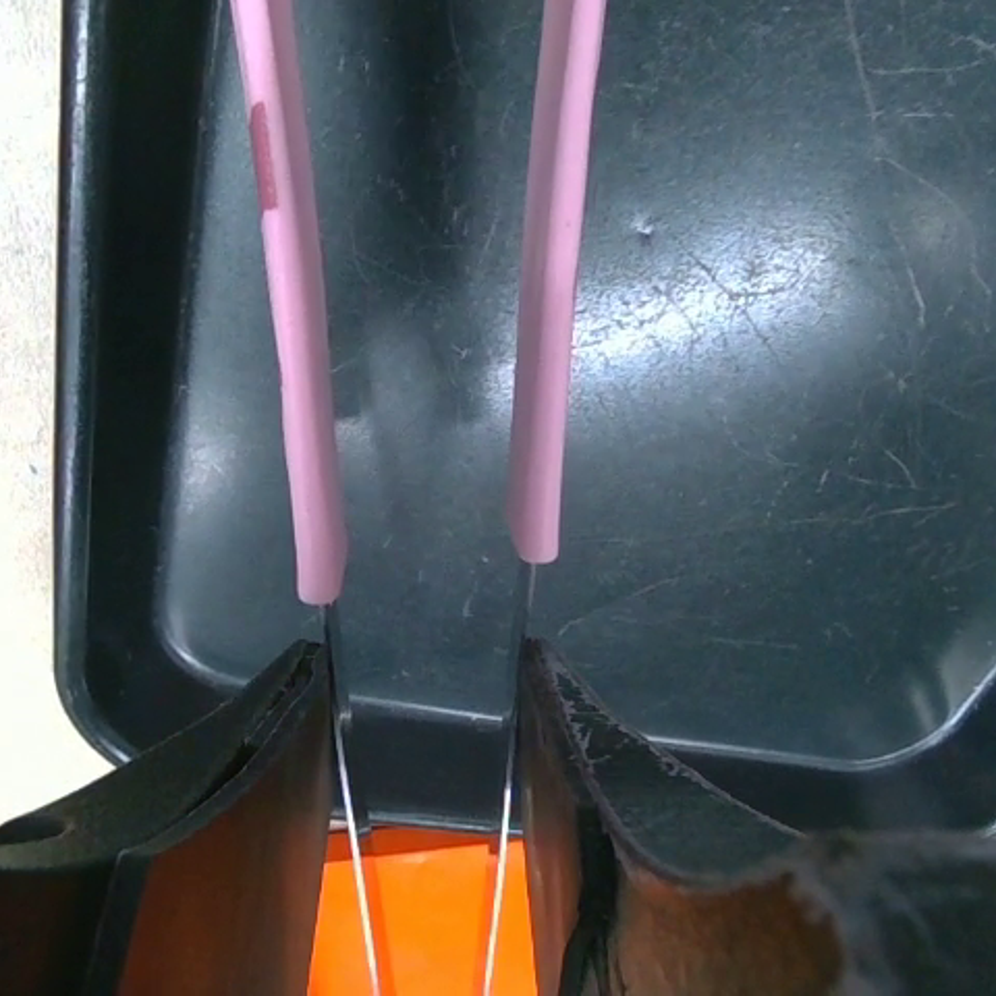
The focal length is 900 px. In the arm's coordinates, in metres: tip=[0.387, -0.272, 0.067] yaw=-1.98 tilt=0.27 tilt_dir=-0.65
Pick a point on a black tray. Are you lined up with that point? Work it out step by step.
Black tray: pixel (953, 465)
Going straight down, the gripper lands at: (421, 499)
Error right in the picture ~ 0.115 m
Error up in the picture ~ 0.005 m
Picture right, in the arm's axes = (cos(yaw), sin(yaw)) = (cos(-1.98), sin(-1.98)) = (-0.398, -0.917)
Picture up, in the arm's axes = (-sin(yaw), cos(yaw)) = (0.917, -0.398)
Move = error right * picture right + error up * picture up = 0.115 * (-0.398, -0.917) + 0.005 * (0.917, -0.398) = (-0.041, -0.107) m
Goal = tip + move = (0.387, -0.272) + (-0.041, -0.107) = (0.346, -0.379) m
Distance to move = sqrt((-0.041)**2 + (-0.107)**2) = 0.115 m
Lined up (within 0.02 m)? 0.115 >= 0.02, so no
